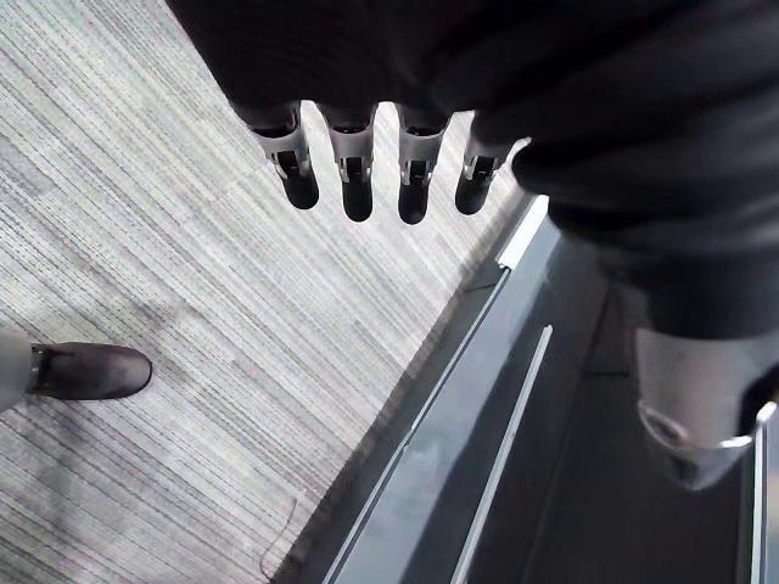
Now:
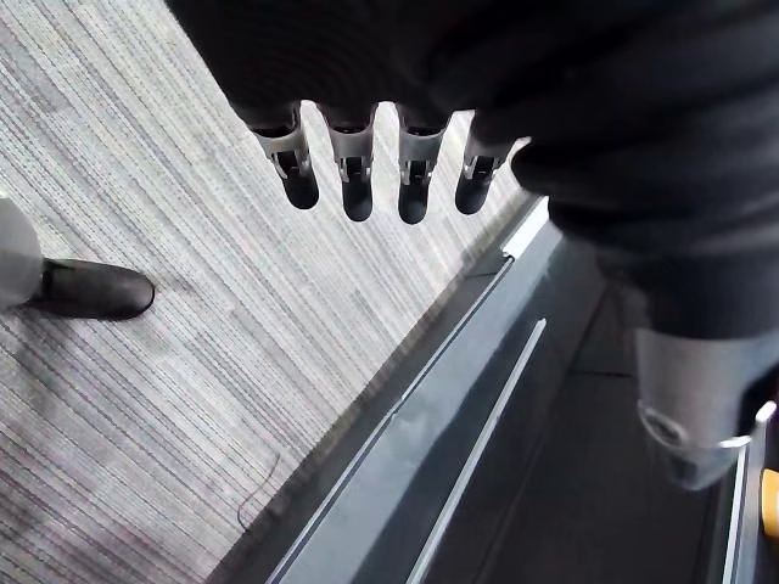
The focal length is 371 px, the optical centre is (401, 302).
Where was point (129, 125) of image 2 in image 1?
[115, 196]
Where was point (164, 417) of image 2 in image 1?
[177, 477]
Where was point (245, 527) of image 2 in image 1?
[269, 577]
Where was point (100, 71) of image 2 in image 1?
[81, 148]
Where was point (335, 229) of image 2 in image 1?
[328, 263]
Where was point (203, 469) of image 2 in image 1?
[221, 523]
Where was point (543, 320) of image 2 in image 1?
[549, 327]
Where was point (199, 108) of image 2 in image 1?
[180, 169]
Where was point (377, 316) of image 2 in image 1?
[380, 344]
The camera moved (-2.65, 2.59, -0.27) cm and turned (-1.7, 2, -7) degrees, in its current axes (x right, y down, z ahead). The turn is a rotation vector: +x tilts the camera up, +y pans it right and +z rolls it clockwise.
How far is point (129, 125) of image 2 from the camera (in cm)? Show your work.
In image 1: (115, 196)
Lens distortion: small
Without the rotation = (115, 196) rotated by (1.7, -2, 7) degrees = (107, 145)
Shift in x = 107 - 129 = -22 px
Pixels from centre = 107 - 401 = -294 px
Depth = (focal length * move right - pixels from centre * move ahead) / shift = (371 * (-2.65) - (-294) * (-0.27)) / (-22) = (-983.15 - 79.38) / (-22) = -1062.53 / (-22) = 48.3 cm
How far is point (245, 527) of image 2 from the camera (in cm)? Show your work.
In image 1: (269, 577)
Lens distortion: small
Without the rotation = (269, 577) rotated by (1.7, -2, 7) degrees = (225, 546)
Shift in x = 225 - 245 = -20 px
Pixels from centre = 225 - 401 = -176 px
Depth = (focal length * move right - pixels from centre * move ahead) / shift = (371 * (-2.65) - (-176) * (-0.27)) / (-20) = (-983.15 - 47.52) / (-20) = -1030.67 / (-20) = 51.5 cm
